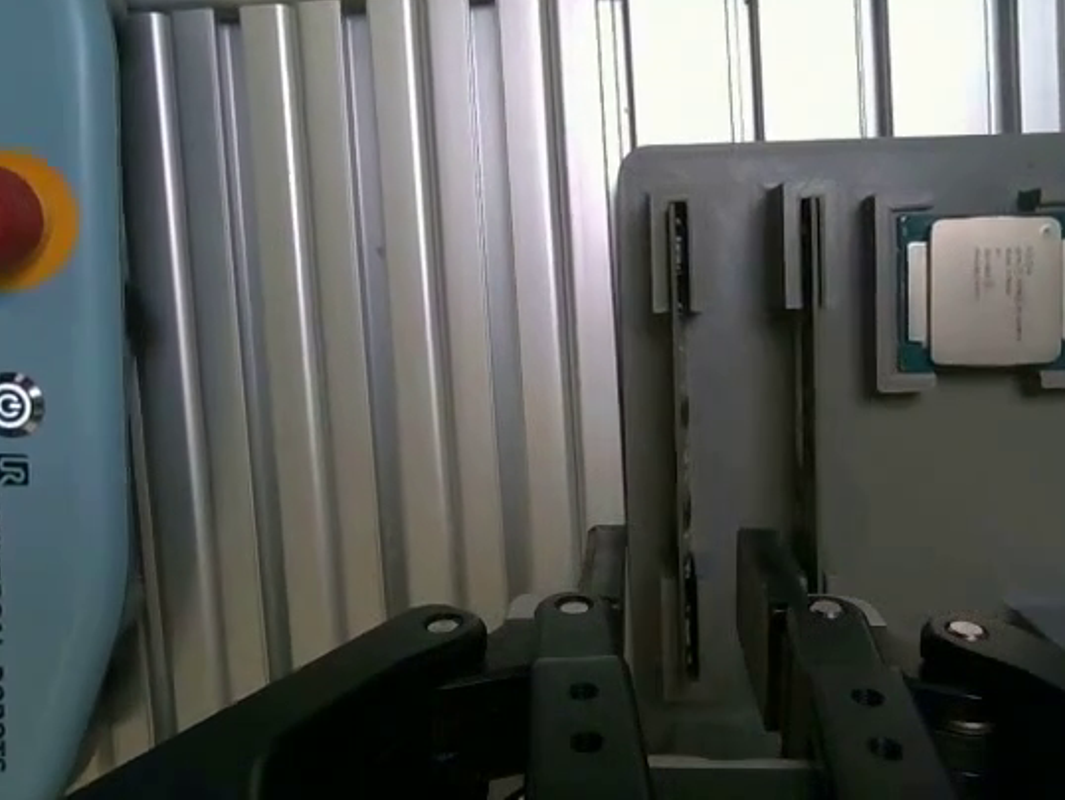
I want to know how far the processor chip at (994, 266) is from the camera. -> approx. 21.9 cm
Could you tell me the width of the processor chip at (994, 266)? -> approx. 3.9 cm
